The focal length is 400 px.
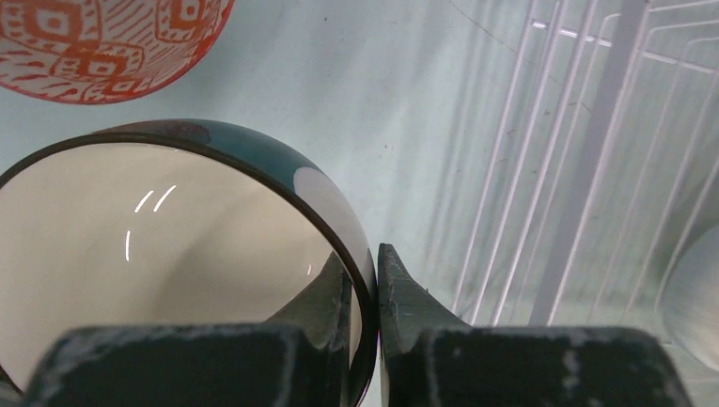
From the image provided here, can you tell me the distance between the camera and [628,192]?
27.7 centimetres

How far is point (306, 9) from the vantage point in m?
0.209

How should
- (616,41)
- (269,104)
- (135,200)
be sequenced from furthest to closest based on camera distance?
1. (616,41)
2. (269,104)
3. (135,200)

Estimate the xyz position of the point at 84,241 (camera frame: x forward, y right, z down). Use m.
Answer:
(0.140, -0.094, 0.013)

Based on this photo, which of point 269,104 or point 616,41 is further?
point 616,41

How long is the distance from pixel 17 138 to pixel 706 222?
44.7 cm

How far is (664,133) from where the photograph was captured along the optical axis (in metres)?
0.270

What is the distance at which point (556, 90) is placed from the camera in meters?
0.247

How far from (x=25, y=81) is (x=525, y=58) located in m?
0.241

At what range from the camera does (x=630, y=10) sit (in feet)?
0.791

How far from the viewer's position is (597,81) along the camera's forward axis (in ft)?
0.821

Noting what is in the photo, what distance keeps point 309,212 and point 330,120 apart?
134mm

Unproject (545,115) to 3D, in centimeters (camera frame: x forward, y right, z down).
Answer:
(25.0, 11.7, -5.6)

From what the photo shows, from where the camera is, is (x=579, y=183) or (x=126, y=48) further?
(x=579, y=183)

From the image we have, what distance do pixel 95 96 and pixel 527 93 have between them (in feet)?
0.731

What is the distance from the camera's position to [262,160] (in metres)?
0.108

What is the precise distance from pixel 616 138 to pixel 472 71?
4.55 inches

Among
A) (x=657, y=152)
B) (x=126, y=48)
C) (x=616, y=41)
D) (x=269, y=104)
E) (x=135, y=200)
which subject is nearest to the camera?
(x=135, y=200)

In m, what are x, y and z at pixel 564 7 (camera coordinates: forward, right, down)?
(0.233, 0.121, -0.116)

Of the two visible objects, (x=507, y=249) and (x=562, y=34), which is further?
(x=507, y=249)

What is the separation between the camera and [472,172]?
9.90 inches

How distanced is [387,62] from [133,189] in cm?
14.5

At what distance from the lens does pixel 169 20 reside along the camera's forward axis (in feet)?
0.607
